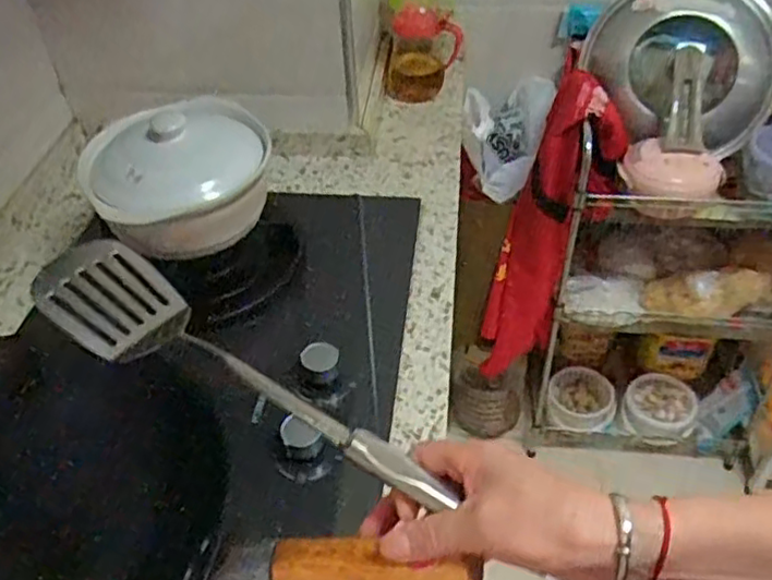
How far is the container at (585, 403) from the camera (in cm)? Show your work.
Edge pixels: (545, 400), (616, 400)
True size ≈ 15.6 cm
Apparent size = 616 − 545 = 71 px
Focal length ≈ 700 px
Depth = focal length × true size / apparent size = 700 × 15.6 / 71 = 153.8 cm
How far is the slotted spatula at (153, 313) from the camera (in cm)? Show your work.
Edge pixels: (77, 246), (438, 512)
True size ≈ 28.5 cm
Apparent size = √((438 − 77)² + (512 − 246)²) = 448 px
Depth = focal length × true size / apparent size = 700 × 28.5 / 448 = 44.5 cm
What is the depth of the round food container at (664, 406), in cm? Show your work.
Edge pixels: (620, 406), (698, 406)
True size ≈ 17.2 cm
Apparent size = 698 − 620 = 78 px
Depth = focal length × true size / apparent size = 700 × 17.2 / 78 = 154.4 cm
